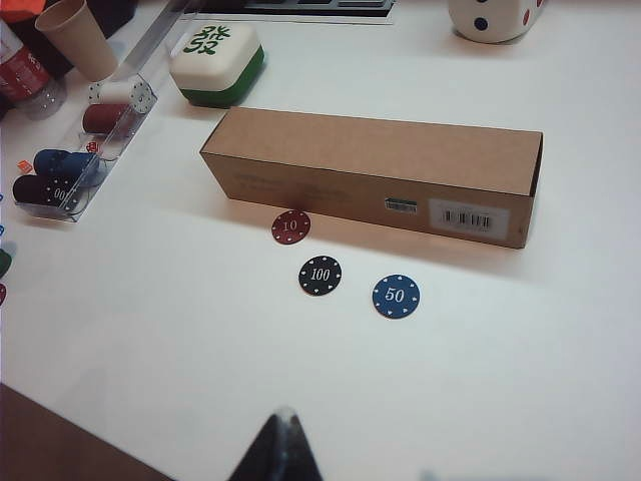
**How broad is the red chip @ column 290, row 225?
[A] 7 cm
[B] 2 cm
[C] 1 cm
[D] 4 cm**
[D] 4 cm

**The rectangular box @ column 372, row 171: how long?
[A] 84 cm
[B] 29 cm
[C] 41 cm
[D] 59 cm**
[B] 29 cm

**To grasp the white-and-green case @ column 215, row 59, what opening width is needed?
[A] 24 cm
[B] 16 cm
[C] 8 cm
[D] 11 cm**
[D] 11 cm

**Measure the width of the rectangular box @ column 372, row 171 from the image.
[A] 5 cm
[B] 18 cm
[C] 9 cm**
[C] 9 cm

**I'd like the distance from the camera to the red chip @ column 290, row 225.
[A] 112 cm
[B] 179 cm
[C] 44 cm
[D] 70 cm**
[C] 44 cm

